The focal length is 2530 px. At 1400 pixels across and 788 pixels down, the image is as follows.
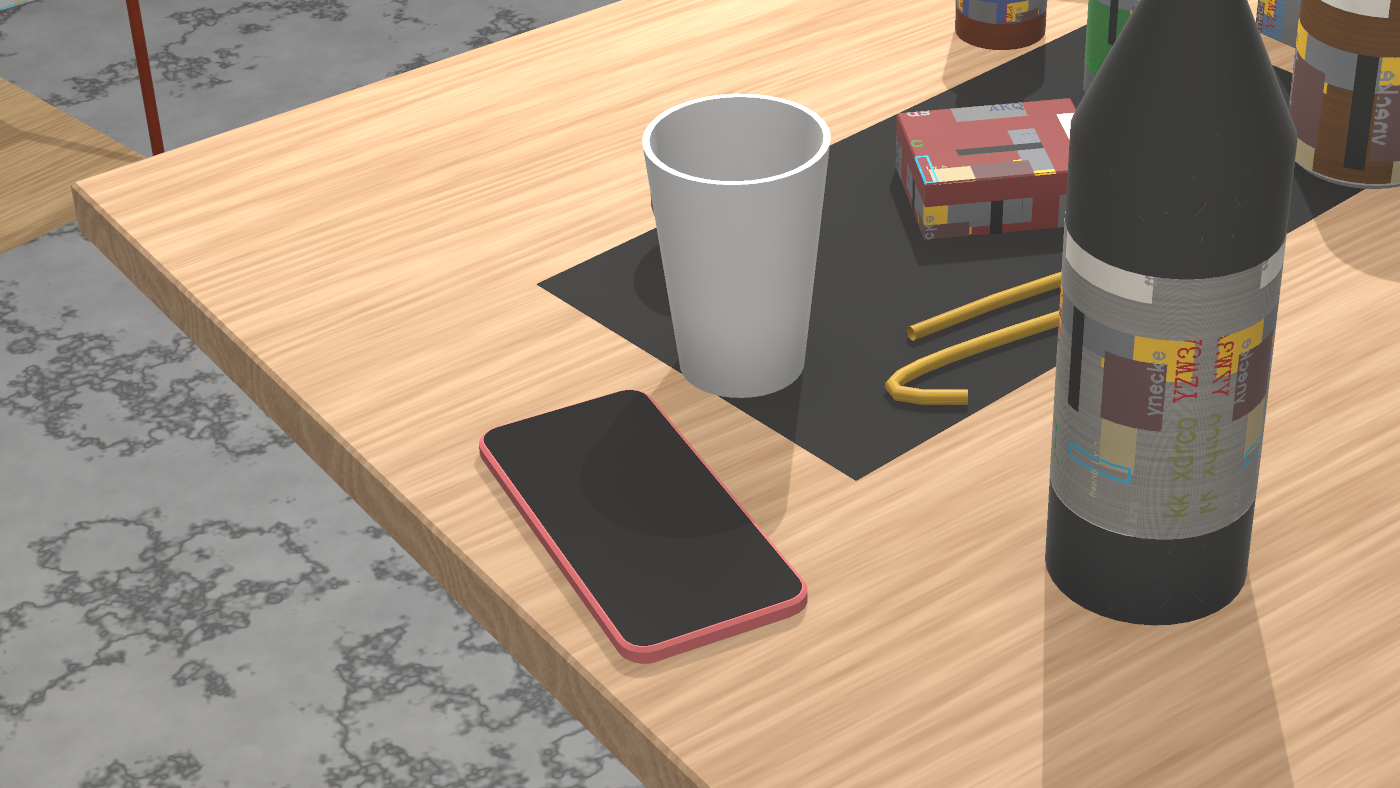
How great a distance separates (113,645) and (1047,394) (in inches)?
41.84

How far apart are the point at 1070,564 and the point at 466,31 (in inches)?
75.70

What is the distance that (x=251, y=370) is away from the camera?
110.9cm

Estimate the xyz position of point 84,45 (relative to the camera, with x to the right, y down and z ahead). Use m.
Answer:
(-0.672, -0.380, 2.765)

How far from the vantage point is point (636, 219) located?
118.7 cm

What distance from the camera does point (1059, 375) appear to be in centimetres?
91.0

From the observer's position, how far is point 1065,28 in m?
1.337

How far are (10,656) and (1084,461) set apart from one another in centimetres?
121.5

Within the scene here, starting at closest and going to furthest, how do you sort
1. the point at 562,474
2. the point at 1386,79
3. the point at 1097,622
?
the point at 1097,622
the point at 562,474
the point at 1386,79

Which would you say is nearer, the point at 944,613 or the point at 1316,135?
the point at 944,613

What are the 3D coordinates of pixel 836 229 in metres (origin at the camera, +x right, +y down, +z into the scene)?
(0.063, -0.076, 1.174)

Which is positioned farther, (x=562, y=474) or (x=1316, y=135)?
(x=1316, y=135)

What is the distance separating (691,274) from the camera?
1.028 meters

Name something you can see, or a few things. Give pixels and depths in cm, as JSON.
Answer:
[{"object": "cup", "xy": [738, 235], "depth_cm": 100.8}]

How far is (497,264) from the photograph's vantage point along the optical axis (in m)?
1.158

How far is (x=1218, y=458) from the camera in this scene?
0.894 meters

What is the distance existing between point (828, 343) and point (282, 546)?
101.0cm

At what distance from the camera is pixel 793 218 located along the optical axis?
3.319ft
